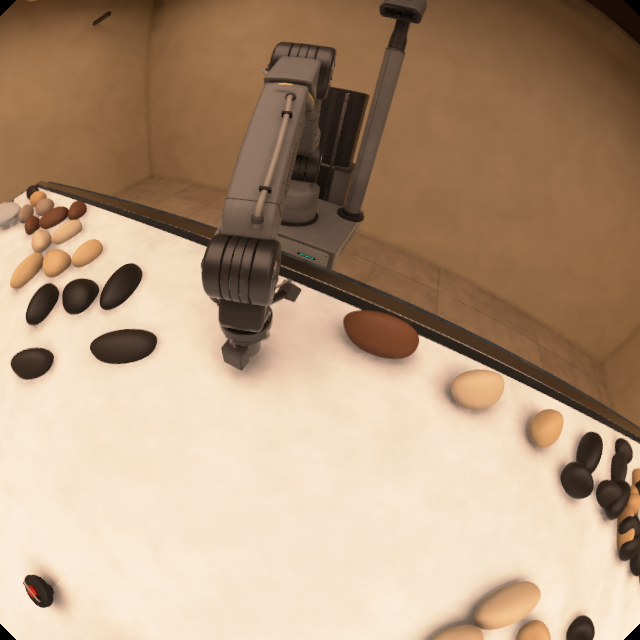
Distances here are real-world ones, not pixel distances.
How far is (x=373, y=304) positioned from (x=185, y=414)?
39.4 centimetres

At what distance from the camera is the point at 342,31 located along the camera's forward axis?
118.9 cm

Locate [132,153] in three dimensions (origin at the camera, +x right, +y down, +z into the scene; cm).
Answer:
(-241.9, -214.8, 234.9)

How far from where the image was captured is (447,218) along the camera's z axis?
6.645ft

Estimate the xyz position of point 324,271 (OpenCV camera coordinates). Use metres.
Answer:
(0.010, -0.104, 0.565)

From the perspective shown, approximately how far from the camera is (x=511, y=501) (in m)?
0.28

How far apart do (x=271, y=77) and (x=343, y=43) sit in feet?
7.12

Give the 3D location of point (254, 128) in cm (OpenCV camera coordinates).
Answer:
(-7.1, -20.7, 23.0)

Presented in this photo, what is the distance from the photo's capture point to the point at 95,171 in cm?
198.3

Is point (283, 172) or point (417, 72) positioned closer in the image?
point (283, 172)

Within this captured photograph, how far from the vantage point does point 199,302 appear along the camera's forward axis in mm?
437

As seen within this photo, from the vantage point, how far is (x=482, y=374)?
36.2cm

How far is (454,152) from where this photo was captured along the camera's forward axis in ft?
5.32

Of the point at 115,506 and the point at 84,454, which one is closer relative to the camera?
the point at 115,506

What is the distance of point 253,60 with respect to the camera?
5.053 ft

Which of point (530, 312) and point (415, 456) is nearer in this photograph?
point (415, 456)

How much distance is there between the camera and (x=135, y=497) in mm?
219

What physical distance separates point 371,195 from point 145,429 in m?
2.38

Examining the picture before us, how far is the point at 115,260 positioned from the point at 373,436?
62.7 centimetres

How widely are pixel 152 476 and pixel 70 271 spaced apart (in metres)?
0.52

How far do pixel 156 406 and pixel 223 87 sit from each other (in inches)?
115.79

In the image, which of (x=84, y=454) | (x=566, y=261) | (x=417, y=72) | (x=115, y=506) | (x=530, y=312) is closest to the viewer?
(x=115, y=506)

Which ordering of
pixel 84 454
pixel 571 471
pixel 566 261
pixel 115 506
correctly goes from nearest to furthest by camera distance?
pixel 115 506 → pixel 84 454 → pixel 571 471 → pixel 566 261
